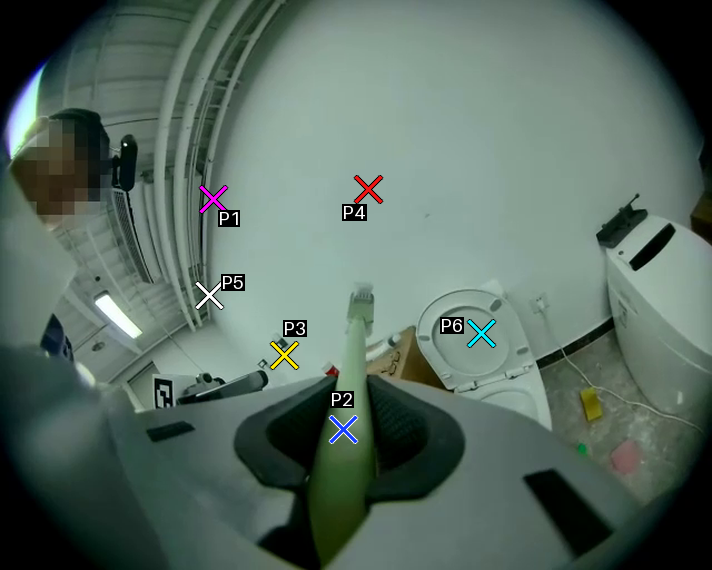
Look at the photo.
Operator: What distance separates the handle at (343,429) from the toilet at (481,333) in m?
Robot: 0.60 m.
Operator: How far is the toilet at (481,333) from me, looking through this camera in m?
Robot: 0.47 m.
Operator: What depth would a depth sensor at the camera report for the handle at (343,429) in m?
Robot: 0.06 m.
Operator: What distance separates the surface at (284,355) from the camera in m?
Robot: 1.80 m.
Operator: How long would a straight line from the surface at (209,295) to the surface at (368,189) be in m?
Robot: 2.92 m.
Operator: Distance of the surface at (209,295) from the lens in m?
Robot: 2.22 m.
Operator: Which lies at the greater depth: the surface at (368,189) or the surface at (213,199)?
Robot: The surface at (213,199).
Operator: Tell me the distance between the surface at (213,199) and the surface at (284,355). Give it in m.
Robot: 1.80 m.
